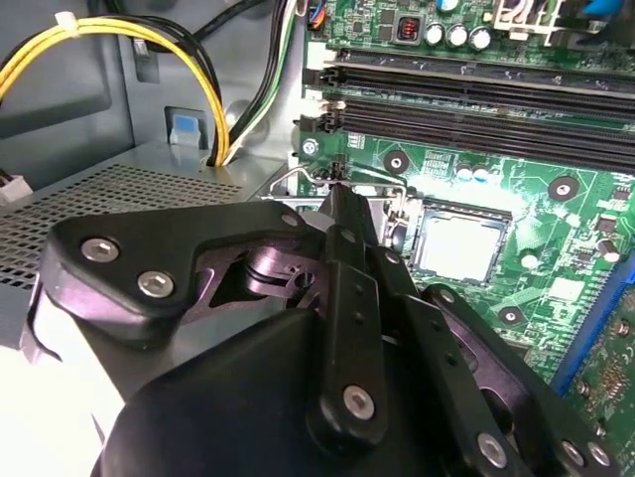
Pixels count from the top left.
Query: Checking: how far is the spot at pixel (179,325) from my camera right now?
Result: Maybe 7.2 centimetres.
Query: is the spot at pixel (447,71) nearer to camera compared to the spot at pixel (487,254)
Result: Yes.
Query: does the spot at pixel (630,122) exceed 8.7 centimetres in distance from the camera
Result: Yes.
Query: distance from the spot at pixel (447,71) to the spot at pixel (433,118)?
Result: Estimated: 3.2 centimetres.
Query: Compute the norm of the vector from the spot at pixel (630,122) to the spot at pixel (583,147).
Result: My estimate is 1.8 centimetres.
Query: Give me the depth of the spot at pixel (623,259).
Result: About 18.0 centimetres.
